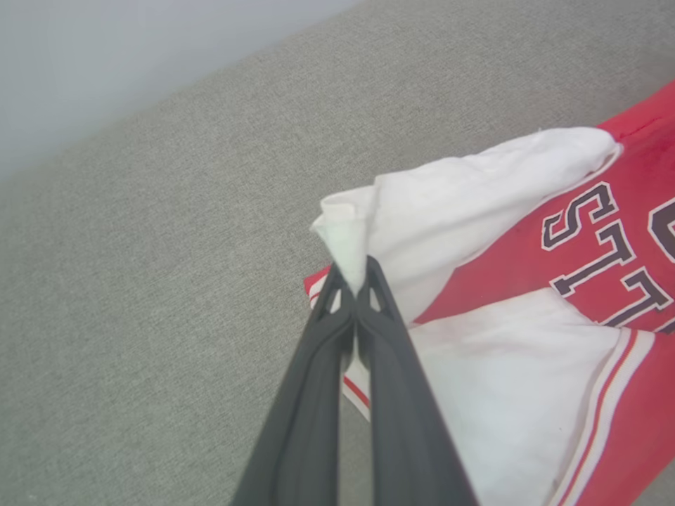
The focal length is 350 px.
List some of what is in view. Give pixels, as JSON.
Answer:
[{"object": "white sleeve", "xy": [349, 239]}]

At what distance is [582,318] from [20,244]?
41.3 cm

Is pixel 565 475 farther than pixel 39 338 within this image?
No

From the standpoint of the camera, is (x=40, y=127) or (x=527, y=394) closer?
(x=527, y=394)

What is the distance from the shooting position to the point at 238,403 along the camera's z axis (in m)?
0.208

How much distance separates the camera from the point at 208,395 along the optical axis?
0.213 m

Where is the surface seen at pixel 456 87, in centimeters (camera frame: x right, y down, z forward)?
(9.9, -13.9, 27.3)

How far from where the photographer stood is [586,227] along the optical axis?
0.698ft

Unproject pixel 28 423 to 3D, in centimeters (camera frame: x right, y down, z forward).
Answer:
(-19.5, 10.8, 22.5)

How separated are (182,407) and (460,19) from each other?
39.3 centimetres

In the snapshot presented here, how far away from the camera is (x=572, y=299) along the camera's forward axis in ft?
0.656

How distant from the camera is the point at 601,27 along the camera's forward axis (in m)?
0.280

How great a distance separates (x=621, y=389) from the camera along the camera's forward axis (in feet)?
0.568

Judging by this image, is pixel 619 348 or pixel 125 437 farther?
pixel 125 437

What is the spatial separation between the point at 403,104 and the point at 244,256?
174mm

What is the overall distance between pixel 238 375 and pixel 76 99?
0.448 metres

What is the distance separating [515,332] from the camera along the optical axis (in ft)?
0.636

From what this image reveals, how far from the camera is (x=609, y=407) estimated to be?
6.79 inches
